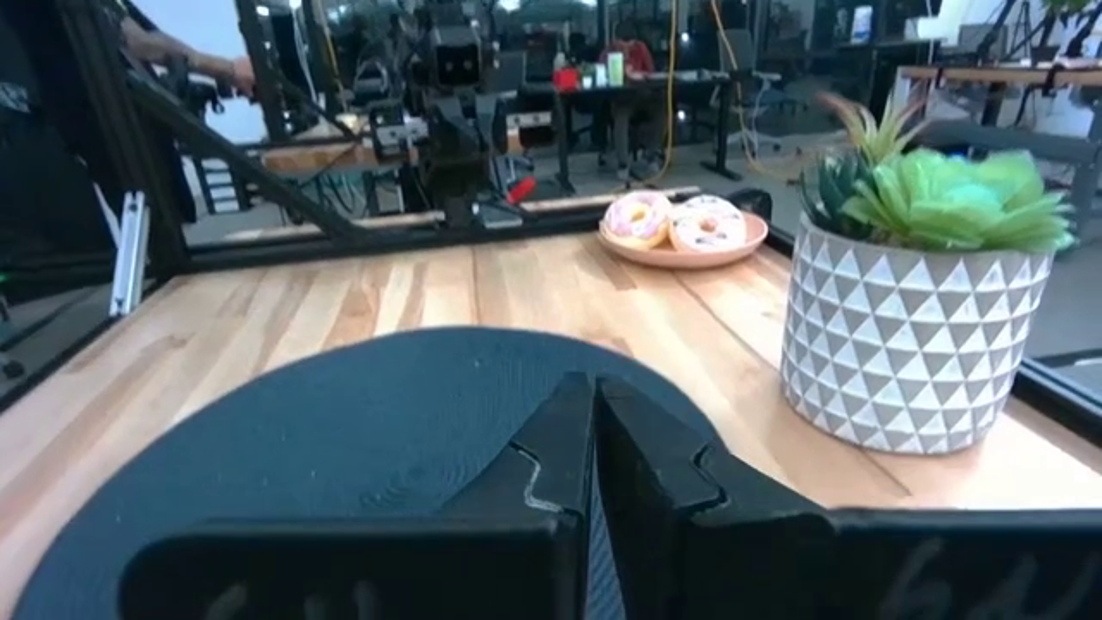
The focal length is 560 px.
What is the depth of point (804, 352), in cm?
35.2
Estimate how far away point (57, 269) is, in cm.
69.9
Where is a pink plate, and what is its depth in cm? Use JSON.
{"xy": [663, 257], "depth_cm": 60.7}
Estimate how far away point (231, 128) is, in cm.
184.3
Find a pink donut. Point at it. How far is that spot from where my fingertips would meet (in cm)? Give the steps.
Where the fingertips would meet: pixel (602, 402), depth ≈ 10.9 cm
Pink donut: pixel (637, 216), depth ≈ 66.5 cm
Forward = object depth - fingertip depth = 66.5 - 10.9 = 55.6 cm
Right of the fingertips ≈ 9.6 cm
Down from the fingertips ≈ -12.7 cm
Total distance = √(forward² + right² + down²) = √(55.6² + 9.6² + (-12.7)²) = 57.8 cm
